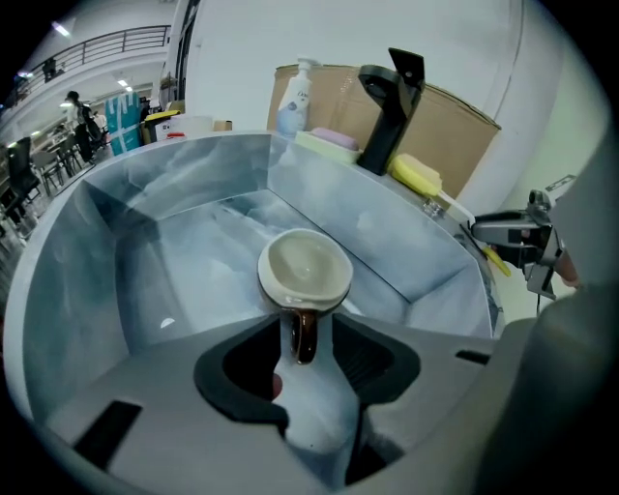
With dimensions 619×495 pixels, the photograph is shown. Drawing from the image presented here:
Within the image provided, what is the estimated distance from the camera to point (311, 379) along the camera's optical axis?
0.118 meters

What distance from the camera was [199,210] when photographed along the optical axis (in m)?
0.238

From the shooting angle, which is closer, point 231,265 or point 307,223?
point 231,265

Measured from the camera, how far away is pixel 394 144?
0.179m

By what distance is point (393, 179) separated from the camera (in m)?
0.233

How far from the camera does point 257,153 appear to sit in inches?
10.56

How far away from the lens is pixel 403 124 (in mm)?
156

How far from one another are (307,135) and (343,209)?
14.6cm

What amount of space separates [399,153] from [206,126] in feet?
3.521

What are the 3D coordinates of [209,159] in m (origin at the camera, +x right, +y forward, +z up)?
(-0.174, 0.204, 0.150)

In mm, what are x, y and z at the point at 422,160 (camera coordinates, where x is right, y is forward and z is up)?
(222, 219, 164)

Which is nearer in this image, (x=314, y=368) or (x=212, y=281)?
(x=314, y=368)

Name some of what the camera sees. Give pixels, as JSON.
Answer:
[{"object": "soap bottle", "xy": [293, 98]}, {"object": "cup", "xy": [304, 267]}, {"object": "steel sink", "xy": [98, 260]}]

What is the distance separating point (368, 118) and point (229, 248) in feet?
1.240

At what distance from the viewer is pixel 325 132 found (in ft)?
0.738

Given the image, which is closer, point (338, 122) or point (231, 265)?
point (231, 265)

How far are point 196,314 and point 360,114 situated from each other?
1.499 ft

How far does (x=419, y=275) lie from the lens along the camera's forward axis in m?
0.189
